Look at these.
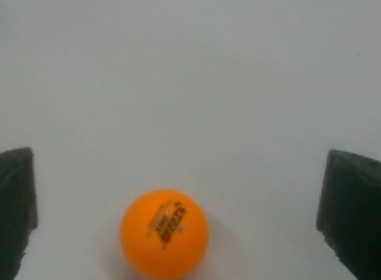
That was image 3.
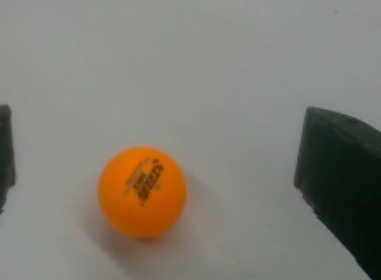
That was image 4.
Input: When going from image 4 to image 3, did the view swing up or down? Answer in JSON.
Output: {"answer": "up"}
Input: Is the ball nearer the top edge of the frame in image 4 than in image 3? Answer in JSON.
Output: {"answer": "yes"}
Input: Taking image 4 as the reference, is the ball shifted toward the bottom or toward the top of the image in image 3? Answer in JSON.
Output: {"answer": "toward the bottom"}
